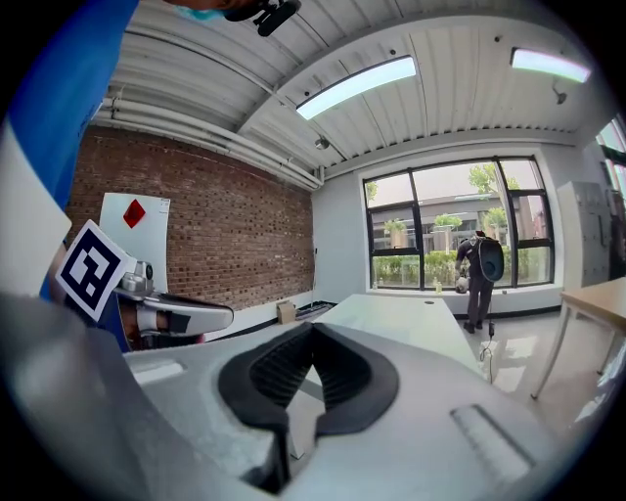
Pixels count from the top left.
pixel (391, 163) depth (from camera): 7 ft.
estimated 3D distance, pixel (242, 185) to pixel (391, 163): 8 ft.
depth of pixel (331, 174): 9 ft.
sensor-to-pixel (242, 185) distance: 6 ft.
nearer of pixel (344, 164) and pixel (216, 284): Pixel (216, 284).
pixel (367, 281) distance to camera: 9 ft.
pixel (272, 199) z-depth: 8 ft.
